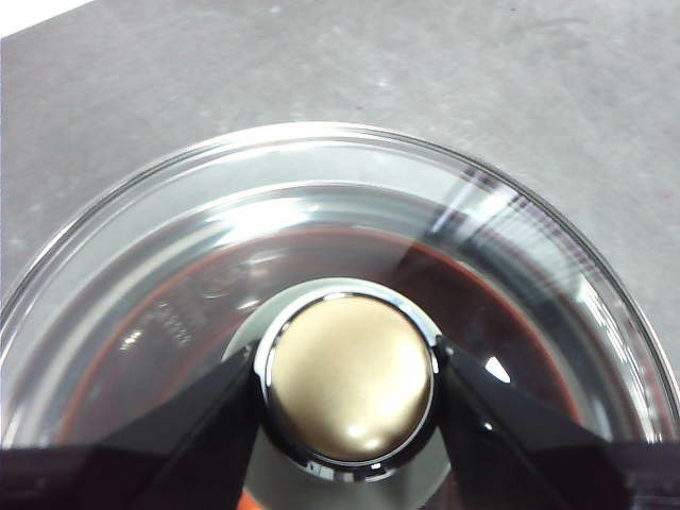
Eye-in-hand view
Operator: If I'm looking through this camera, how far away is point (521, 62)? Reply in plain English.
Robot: Roughly 480 mm.
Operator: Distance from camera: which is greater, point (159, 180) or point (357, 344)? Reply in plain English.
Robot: Point (159, 180) is the farther one.
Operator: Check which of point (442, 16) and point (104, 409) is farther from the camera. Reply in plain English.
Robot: Point (442, 16) is further.
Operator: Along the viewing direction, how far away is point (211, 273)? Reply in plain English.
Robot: It's about 188 mm away.
